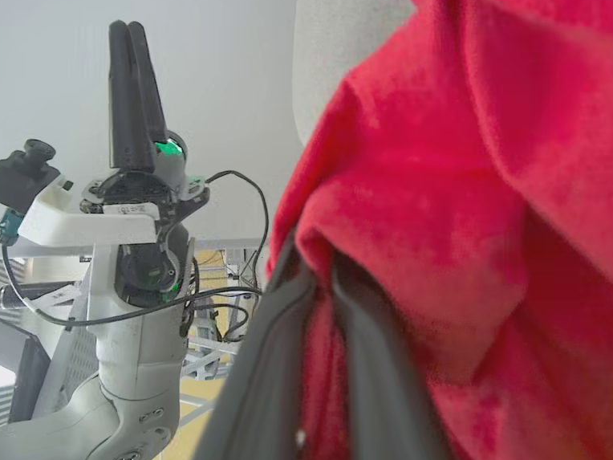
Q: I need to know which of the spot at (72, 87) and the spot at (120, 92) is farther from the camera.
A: The spot at (72, 87)
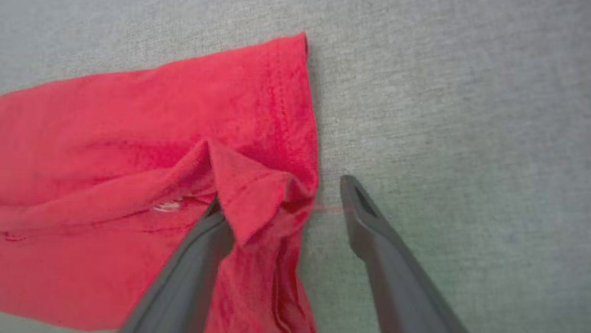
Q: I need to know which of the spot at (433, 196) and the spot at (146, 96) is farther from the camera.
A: The spot at (146, 96)
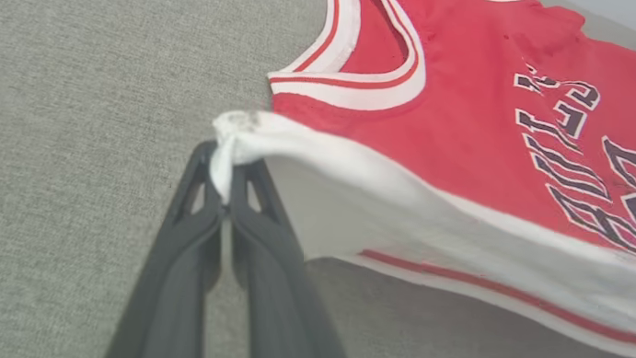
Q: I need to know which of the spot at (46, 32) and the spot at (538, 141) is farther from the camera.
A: The spot at (538, 141)
